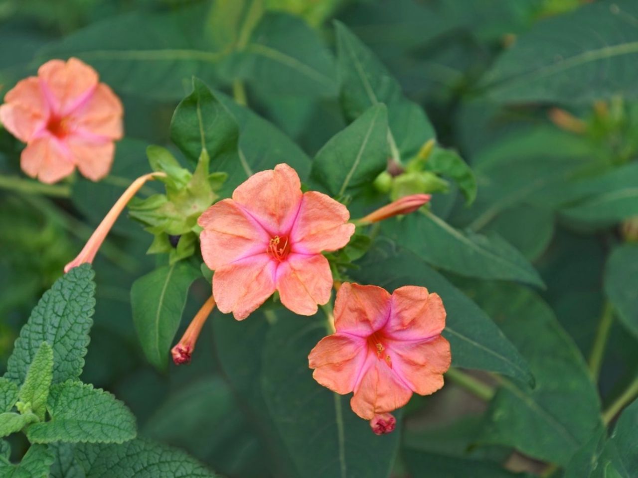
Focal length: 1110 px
Which is nearer to us in this shot, the plant stem near (x=601, y=341) or the unopened flower bud near (x=396, y=208)?

unopened flower bud

What's the camera's distance to the broad green leaf near (x=551, y=376)? In cm, please. A rough figure will do. Leave out the unit.

25

